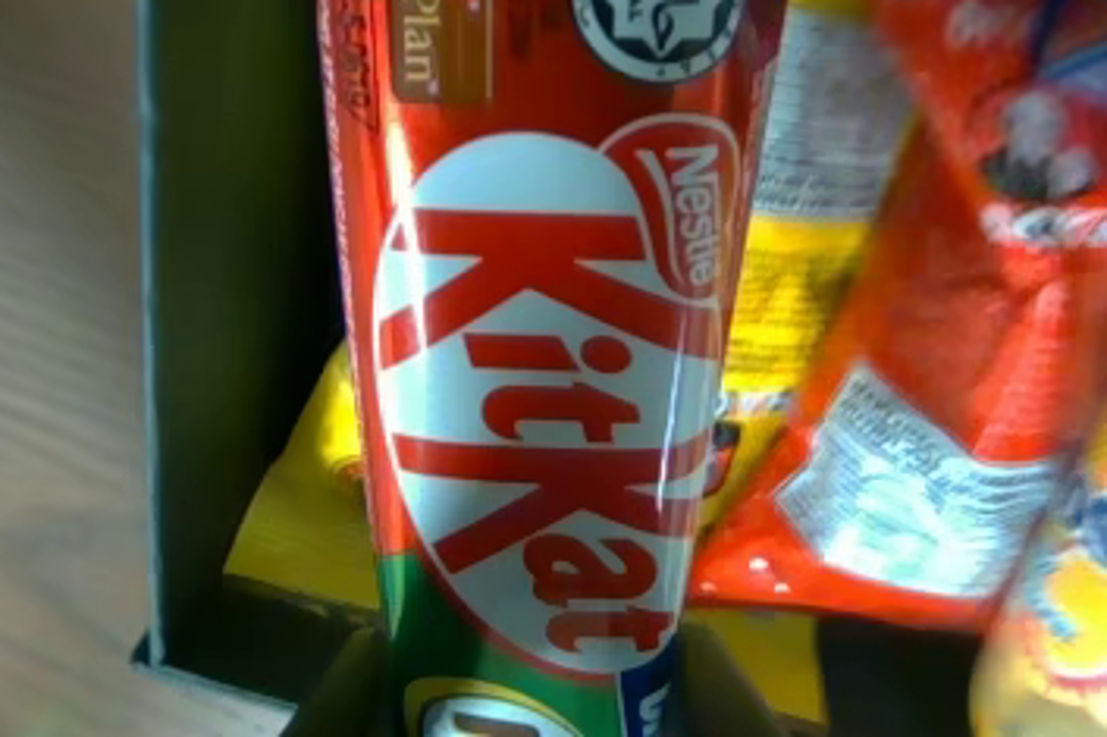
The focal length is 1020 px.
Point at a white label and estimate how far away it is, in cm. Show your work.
Position in the image: (911, 512)
Edges: (814, 449), (1018, 553)
Apparent size = √((1018 − 814)² + (553 − 449)²) = 229 px
Actual size ≈ 3.4 cm
Distance = focal length × actual size / apparent size = 1020 × 3.4 / 229 = 15.1 cm
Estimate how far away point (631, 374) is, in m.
0.068
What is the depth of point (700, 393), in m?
0.071
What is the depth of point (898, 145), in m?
0.157
